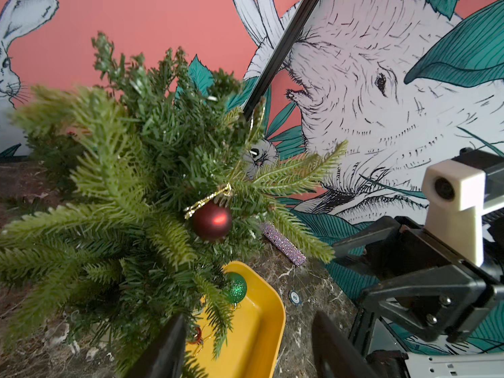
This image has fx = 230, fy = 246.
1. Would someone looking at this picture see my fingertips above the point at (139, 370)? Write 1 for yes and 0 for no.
1.
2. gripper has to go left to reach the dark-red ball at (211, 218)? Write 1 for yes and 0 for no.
1
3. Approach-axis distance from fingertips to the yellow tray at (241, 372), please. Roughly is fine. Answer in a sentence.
Moving straight along its axis, the tool tip reaches the level of the yellow tray at (241, 372) after 16 centimetres.
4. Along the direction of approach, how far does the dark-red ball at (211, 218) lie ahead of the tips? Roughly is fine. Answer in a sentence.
Depth-wise, along the approach, the dark-red ball at (211, 218) lies in front of the fingers by 6 centimetres.
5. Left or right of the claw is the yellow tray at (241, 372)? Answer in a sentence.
For alignment with the yellow tray at (241, 372), the direction of travel is left.
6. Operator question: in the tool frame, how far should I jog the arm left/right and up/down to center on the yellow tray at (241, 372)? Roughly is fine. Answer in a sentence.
The sideways and vertical offset from the gripper's axis to the yellow tray at (241, 372) is 1 centimetre to the left and 36 centimetres down.
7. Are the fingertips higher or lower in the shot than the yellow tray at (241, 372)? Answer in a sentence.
The fingertips are higher in the shot.
